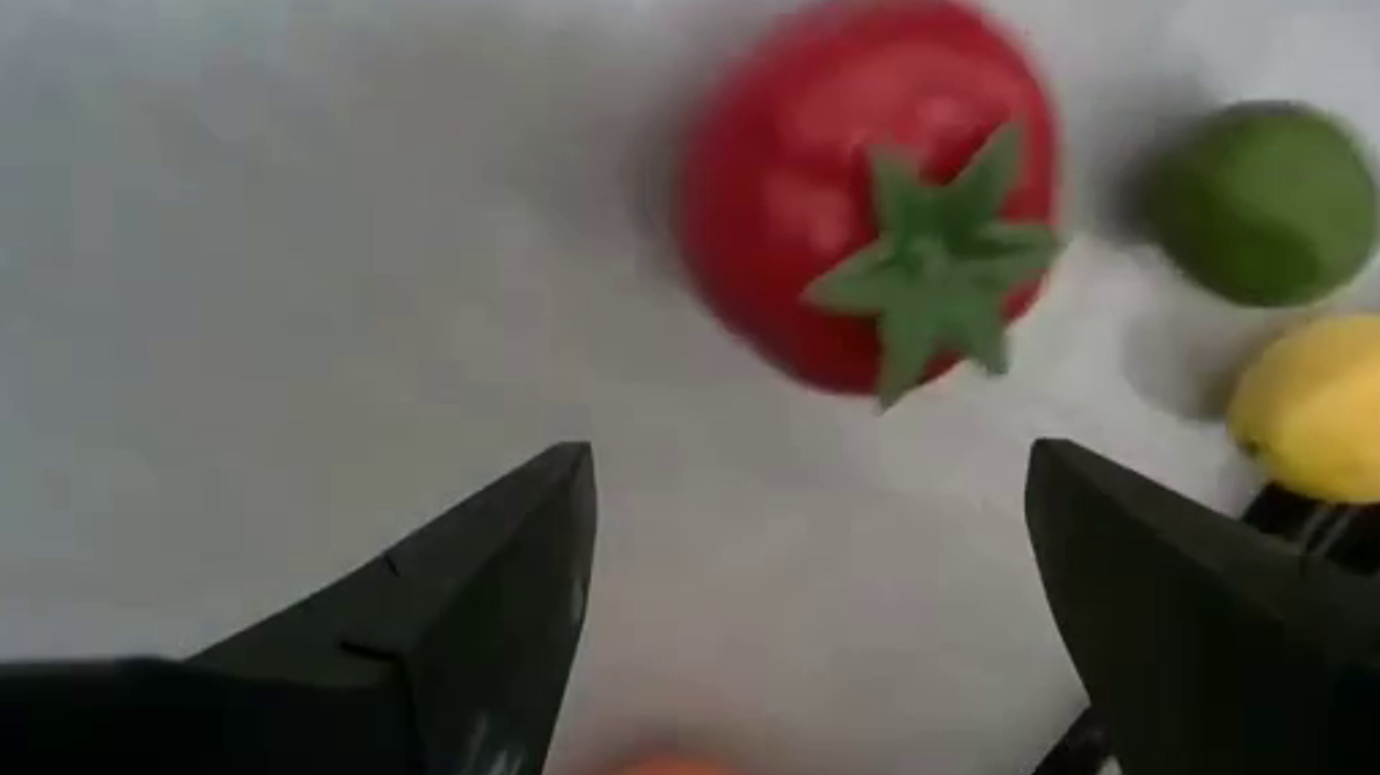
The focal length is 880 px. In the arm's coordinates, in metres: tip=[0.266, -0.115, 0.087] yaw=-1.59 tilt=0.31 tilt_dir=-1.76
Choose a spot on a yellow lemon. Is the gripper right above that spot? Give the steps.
Yellow lemon: at (1362, 405)
Going straight down, the gripper lands at: (637, 239)
Gap right in the picture ≈ 0.183 m
Gap up in the picture ≈ -0.047 m
Picture right, in the arm's axes = (cos(yaw), sin(yaw)) = (cos(-1.59), sin(-1.59)) = (-0.019, -1.000)
Picture up, in the arm's axes = (-sin(yaw), cos(yaw)) = (1.000, -0.019)
Move = gap right * picture right + gap up * picture up = 0.183 * (-0.019, -1.000) + (-0.047) * (1.000, -0.019) = (-0.050, -0.182) m
Target = tip + move = (0.266, -0.115) + (-0.050, -0.182) = (0.216, -0.297) m
Length of the move = sqrt((-0.050)^2 + (-0.182)^2) = 0.189 m
Lined up (within 0.02 m)? 0.189 >= 0.02, so no
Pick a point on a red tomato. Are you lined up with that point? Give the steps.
Red tomato: at (871, 193)
Going straight down, the gripper lands at: (637, 239)
Gap right in the picture ≈ 0.028 m
Gap up in the picture ≈ 0.025 m
Picture right, in the arm's axes = (cos(yaw), sin(yaw)) = (cos(-1.59), sin(-1.59)) = (-0.019, -1.000)
Picture up, in the arm's axes = (-sin(yaw), cos(yaw)) = (1.000, -0.019)
Move = gap right * picture right + gap up * picture up = 0.028 * (-0.019, -1.000) + 0.025 * (1.000, -0.019) = (0.024, -0.028) m
Target = tip + move = (0.266, -0.115) + (0.024, -0.028) = (0.290, -0.143) m
Length of the move = sqrt(0.024^2 + (-0.028)^2) = 0.037 m
Lined up (within 0.02 m)? 0.037 >= 0.02, so no
